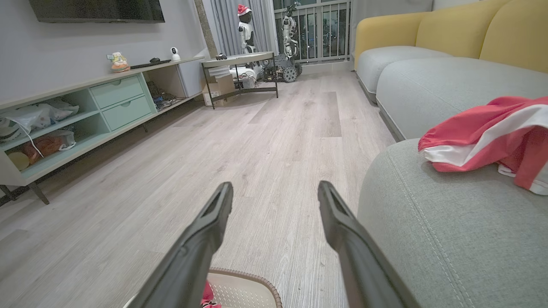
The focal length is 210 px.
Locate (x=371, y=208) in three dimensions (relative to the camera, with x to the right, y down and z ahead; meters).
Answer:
(0.203, 0.113, 0.443)

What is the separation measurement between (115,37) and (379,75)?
2196mm

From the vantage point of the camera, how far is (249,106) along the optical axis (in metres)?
2.281

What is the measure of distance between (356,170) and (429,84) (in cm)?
47.0

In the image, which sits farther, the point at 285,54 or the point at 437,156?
the point at 285,54

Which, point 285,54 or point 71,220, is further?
point 285,54

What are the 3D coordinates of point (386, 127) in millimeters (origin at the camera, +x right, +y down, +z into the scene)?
(735, -174, 1395)

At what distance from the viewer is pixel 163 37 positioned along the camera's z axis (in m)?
2.335

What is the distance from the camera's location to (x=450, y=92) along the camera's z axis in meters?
0.747

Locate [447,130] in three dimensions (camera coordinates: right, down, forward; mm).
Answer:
(280, -38, 340)

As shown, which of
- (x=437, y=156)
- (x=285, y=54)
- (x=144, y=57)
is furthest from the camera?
(x=285, y=54)

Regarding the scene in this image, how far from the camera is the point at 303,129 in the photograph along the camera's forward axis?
5.080 ft

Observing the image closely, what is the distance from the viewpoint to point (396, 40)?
2.410m

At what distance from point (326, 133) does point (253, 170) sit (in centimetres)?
59.7

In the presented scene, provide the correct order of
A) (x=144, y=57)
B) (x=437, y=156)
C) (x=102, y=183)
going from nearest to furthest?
(x=437, y=156), (x=102, y=183), (x=144, y=57)

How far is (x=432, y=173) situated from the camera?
366mm

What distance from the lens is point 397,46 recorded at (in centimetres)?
210.6

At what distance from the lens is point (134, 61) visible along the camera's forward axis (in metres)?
1.981

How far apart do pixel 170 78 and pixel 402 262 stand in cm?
240.9

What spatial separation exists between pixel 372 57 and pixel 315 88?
0.817 meters

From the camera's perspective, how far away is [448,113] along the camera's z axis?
2.180ft

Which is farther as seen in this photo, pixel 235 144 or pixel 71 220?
pixel 235 144

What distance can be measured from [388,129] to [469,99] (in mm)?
707
